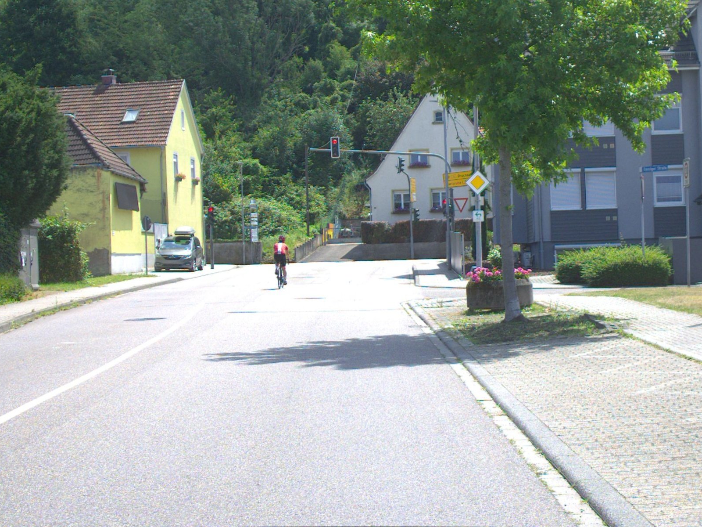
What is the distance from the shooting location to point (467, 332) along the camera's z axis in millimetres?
22491

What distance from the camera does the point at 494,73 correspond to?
69.7 feet

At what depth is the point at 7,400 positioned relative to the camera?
1463 cm

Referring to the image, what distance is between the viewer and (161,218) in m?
62.0

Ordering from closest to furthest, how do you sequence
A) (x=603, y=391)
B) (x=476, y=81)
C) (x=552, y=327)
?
(x=603, y=391)
(x=552, y=327)
(x=476, y=81)

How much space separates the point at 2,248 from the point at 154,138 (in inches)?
1426

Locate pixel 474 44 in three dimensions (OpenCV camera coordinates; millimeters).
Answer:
(1767, -3118, 21545)

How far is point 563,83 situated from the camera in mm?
21619

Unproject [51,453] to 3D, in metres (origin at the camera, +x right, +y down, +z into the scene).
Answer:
(-2.10, 1.33, 10.59)

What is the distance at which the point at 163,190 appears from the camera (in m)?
74.9

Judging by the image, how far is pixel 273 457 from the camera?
1040 centimetres

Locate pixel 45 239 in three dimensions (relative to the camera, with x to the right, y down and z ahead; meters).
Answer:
(-9.12, -0.71, 44.87)

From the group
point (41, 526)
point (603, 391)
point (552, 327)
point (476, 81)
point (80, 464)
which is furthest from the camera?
point (476, 81)

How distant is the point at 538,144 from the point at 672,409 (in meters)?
10.00

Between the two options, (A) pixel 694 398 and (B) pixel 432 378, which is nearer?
(A) pixel 694 398

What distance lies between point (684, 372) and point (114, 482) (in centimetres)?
726

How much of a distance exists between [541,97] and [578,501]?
12.6 metres

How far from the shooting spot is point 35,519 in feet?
26.8

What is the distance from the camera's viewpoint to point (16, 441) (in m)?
11.3

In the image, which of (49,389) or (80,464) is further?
(49,389)

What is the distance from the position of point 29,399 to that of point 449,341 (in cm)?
811

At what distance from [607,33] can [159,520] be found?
1512 cm

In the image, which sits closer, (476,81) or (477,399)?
(477,399)
